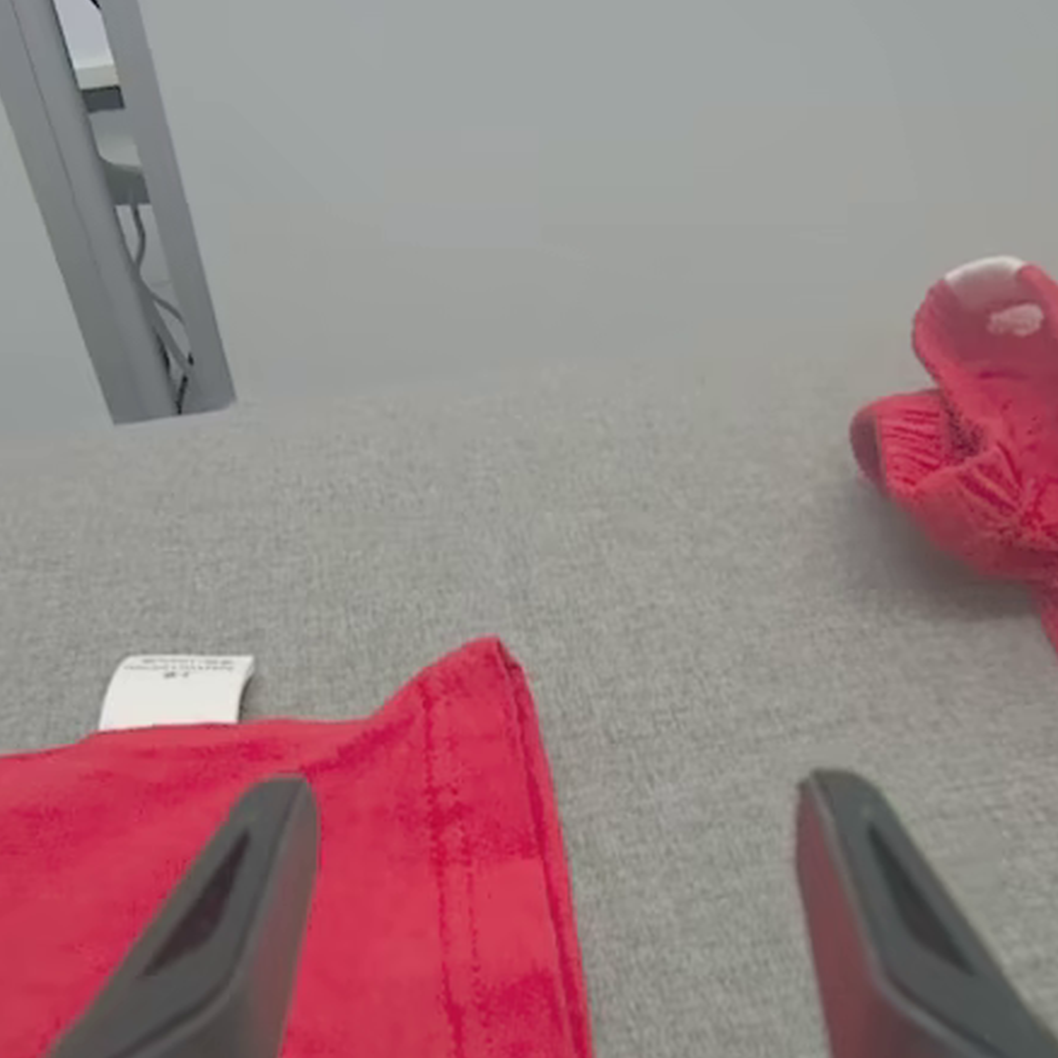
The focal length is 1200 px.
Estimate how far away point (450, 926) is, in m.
0.187
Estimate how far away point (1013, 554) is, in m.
0.243
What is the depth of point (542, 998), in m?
0.175
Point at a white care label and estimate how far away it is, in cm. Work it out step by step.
Pixel: (167, 689)
Endpoints: (107, 692), (242, 692)
Size in pixels = 242 − 107 = 135 px
Actual size ≈ 2.7 cm
Distance from the camera = focal length × actual size / size in pixels = 1200 × 2.7 / 135 = 24.0 cm
